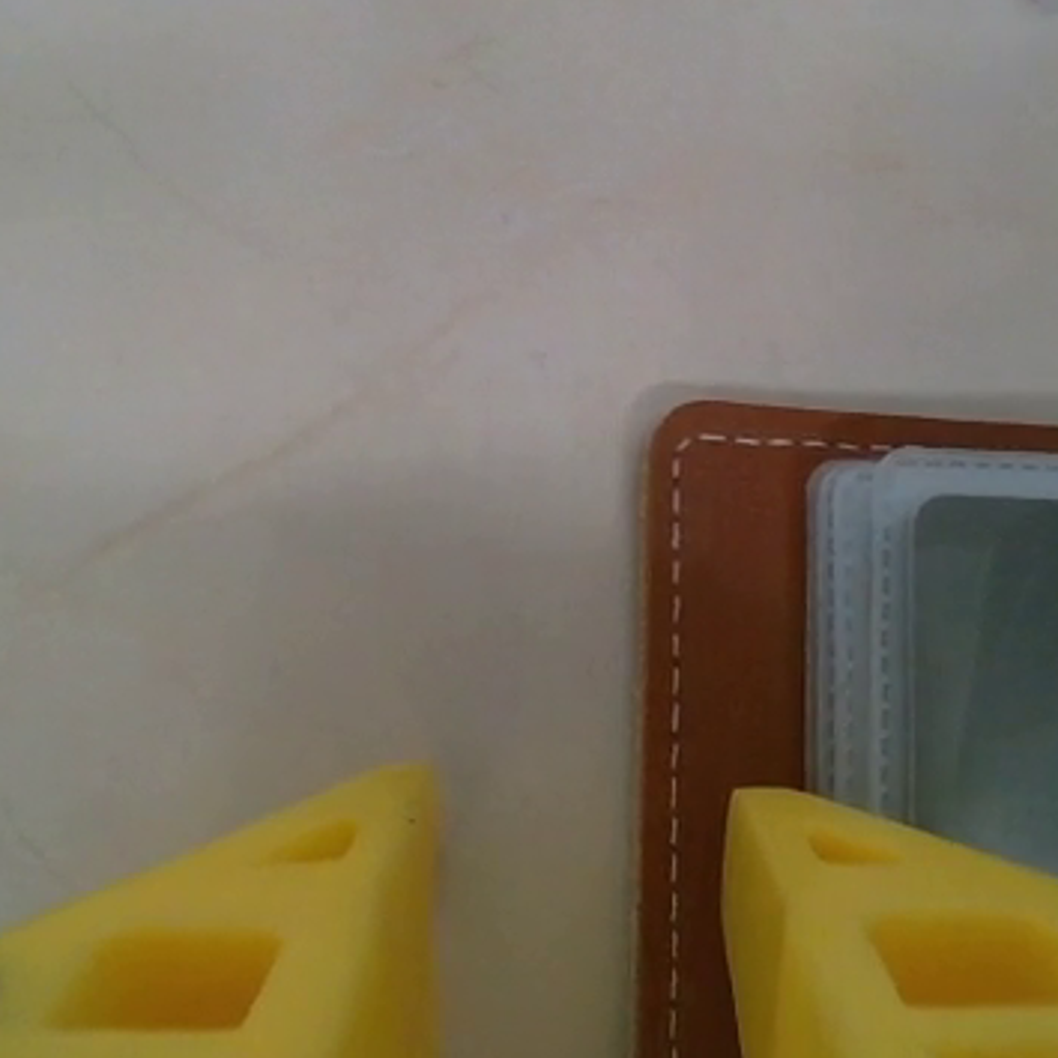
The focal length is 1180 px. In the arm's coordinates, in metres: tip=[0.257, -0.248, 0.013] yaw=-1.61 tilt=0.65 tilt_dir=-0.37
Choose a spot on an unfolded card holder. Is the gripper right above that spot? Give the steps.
Unfolded card holder: pixel (703, 679)
Going straight down, the gripper lands at: (582, 840)
Offset right in the picture ≈ 0.010 m
Offset up in the picture ≈ 0.013 m
Picture right, in the arm's axes = (cos(yaw), sin(yaw)) = (cos(-1.61), sin(-1.61)) = (-0.039, -0.999)
Picture up, in the arm's axes = (-sin(yaw), cos(yaw)) = (0.999, -0.039)
Move = offset right × picture right + offset up × picture up = 0.010 × (-0.039, -0.999) + 0.013 × (0.999, -0.039) = (0.013, -0.010) m
New position = tip + move = (0.257, -0.248) + (0.013, -0.010) = (0.270, -0.258) m
Distance to move = √(0.013² + (-0.010)²) = 0.016 m
Lined up (within 0.02 m)? 0.016 < 0.02, so yes
